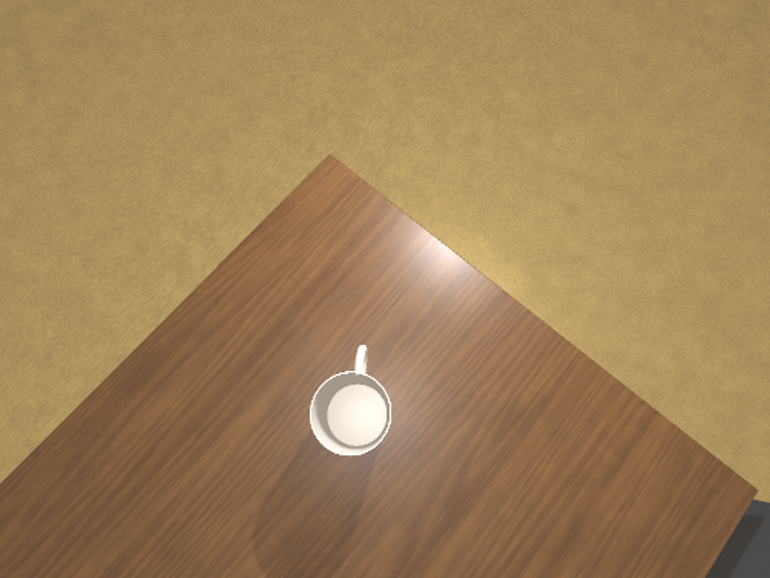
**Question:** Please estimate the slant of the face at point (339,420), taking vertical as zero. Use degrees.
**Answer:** 90°

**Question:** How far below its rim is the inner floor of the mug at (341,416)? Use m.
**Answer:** 0.11 m

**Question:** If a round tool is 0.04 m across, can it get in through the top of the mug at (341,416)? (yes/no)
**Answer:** yes

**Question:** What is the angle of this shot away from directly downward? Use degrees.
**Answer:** 15°

